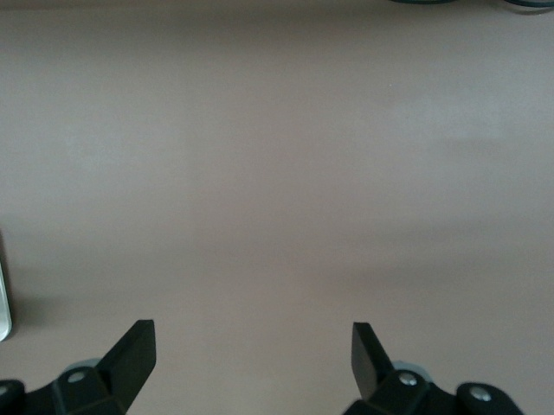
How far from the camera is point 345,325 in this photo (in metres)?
0.612

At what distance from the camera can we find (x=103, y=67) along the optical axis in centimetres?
54.8

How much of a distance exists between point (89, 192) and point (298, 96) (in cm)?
39.1

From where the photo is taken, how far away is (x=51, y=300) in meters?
0.585

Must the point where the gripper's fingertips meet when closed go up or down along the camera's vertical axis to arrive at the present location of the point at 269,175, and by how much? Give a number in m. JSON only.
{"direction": "up", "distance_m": 0.118}

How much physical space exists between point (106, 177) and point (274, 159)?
0.943ft

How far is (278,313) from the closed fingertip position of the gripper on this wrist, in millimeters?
459

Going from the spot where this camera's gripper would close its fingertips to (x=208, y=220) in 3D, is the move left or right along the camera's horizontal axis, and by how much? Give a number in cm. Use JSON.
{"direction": "left", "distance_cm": 11.2}

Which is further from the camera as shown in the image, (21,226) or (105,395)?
(21,226)

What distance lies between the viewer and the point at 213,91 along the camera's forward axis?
560mm

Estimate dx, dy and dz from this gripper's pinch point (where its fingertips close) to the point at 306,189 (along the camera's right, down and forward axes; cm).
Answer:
(5.9, -9.3, 42.0)

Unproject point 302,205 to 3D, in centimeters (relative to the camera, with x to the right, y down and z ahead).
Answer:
(4.1, -0.6, 58.6)

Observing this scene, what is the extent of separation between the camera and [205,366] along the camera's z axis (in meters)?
0.610

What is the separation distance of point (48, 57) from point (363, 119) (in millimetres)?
534

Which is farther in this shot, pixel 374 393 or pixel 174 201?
pixel 174 201

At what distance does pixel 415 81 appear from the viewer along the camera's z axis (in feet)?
1.875

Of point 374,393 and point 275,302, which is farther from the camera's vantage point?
point 275,302

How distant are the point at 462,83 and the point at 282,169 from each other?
1.134 ft

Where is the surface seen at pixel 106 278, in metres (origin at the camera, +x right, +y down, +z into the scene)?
(-0.304, 0.123, 0.585)

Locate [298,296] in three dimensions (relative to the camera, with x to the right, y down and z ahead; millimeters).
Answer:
(34, 159, 603)

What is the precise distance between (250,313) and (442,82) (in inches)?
20.75

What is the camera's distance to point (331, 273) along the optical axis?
1.971ft

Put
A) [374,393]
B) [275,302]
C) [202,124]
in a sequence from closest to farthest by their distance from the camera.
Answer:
[374,393] < [202,124] < [275,302]

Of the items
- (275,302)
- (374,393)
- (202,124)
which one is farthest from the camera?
(275,302)

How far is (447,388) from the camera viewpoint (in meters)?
0.634

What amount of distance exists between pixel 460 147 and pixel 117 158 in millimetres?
596

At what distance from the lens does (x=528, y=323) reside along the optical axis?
627 millimetres
